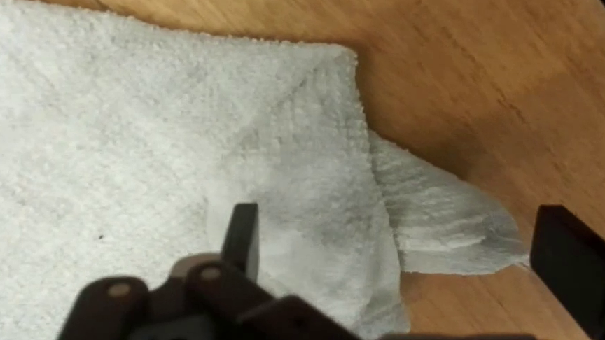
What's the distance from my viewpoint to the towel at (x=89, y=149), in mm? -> 203 millimetres
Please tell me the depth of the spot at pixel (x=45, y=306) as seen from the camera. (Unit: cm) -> 22.6 centimetres
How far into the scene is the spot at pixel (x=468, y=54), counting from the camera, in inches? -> 7.9 inches
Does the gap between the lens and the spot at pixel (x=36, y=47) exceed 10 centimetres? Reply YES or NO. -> YES
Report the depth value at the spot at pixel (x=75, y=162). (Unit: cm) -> 20.5 centimetres
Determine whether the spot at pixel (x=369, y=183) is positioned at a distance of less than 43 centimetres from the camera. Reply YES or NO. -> YES
